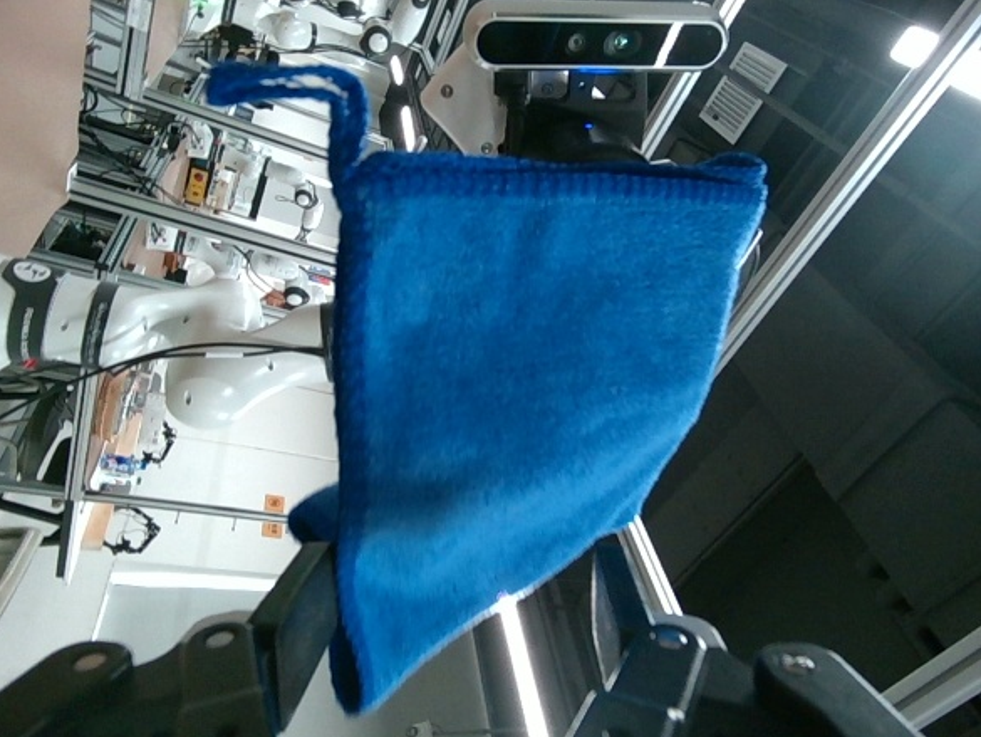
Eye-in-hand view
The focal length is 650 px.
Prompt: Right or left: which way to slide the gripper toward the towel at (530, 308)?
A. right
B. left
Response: A

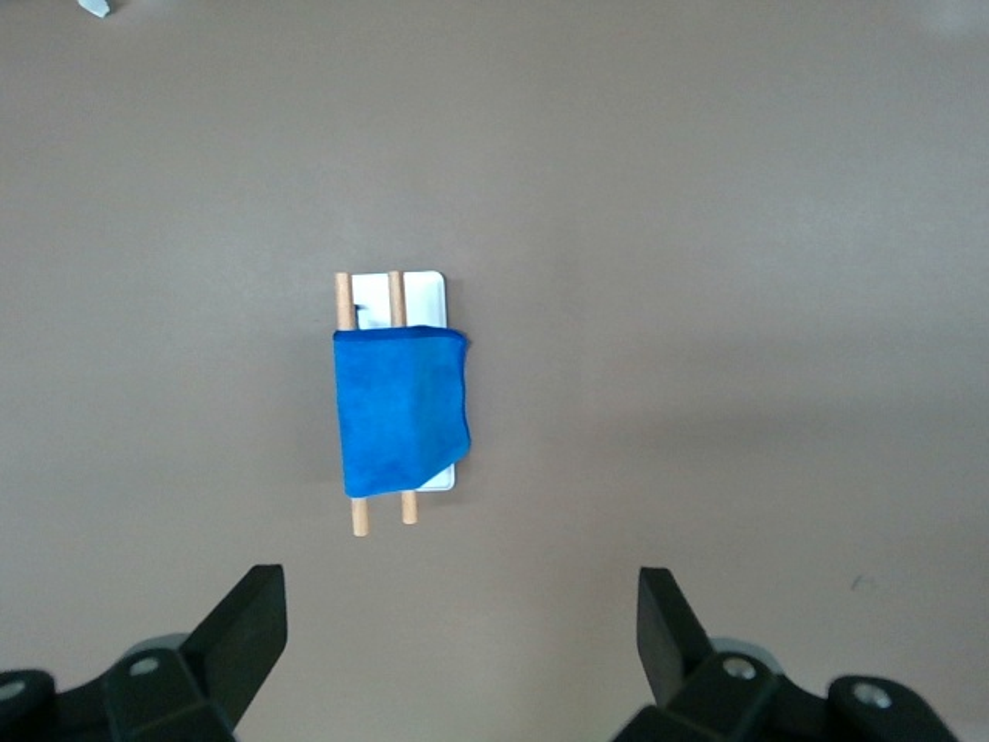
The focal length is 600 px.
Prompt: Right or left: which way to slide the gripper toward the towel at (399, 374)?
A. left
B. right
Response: A

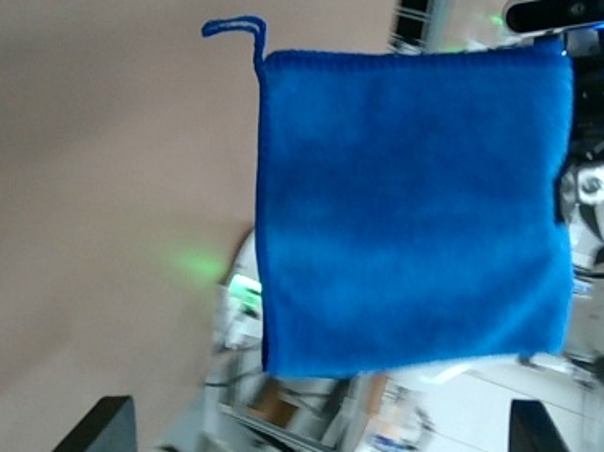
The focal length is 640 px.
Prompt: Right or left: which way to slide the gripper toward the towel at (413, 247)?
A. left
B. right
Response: B

